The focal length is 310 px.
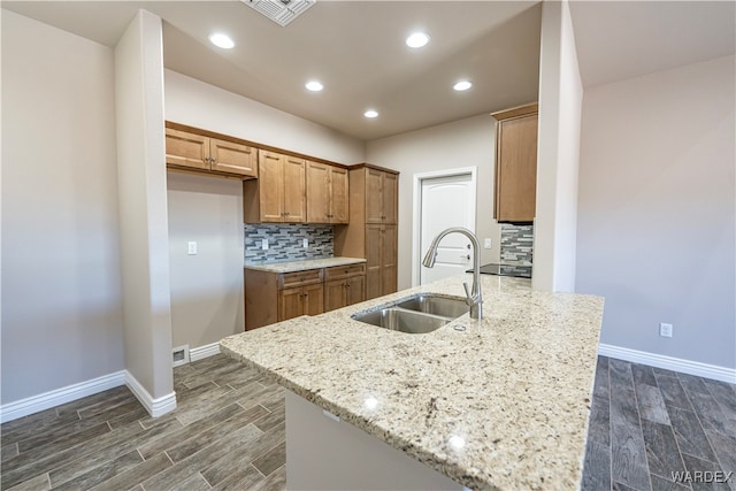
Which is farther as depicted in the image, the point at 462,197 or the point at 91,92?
the point at 462,197

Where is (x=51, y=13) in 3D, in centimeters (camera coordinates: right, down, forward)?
(-203, -149, 199)

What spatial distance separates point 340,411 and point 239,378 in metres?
2.32

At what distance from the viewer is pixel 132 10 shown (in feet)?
6.48

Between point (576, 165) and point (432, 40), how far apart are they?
1.81m

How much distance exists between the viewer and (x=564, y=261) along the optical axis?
231 centimetres

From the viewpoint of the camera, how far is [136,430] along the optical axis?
1.97 meters

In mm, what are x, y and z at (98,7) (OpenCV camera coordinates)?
(-1684, -1487, 1940)

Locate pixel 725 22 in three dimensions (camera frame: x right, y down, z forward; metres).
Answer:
(2.39, -1.50, 2.08)

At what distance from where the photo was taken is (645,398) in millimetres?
2340

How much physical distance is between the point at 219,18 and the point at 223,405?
8.71ft

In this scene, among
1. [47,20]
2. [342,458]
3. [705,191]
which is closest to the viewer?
[342,458]

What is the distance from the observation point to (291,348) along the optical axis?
1.05 metres

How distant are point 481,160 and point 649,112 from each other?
5.04ft

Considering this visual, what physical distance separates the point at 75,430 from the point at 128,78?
2360mm

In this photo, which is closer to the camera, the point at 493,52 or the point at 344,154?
the point at 493,52

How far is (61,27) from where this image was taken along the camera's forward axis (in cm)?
213

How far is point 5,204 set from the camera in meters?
2.00

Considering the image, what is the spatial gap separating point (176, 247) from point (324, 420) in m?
2.49

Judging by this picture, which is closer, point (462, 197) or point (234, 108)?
point (234, 108)

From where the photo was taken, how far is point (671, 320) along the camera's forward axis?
2.81 metres

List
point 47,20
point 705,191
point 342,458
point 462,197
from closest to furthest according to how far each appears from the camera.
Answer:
point 342,458 < point 47,20 < point 705,191 < point 462,197

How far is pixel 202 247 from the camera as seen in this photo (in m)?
3.04
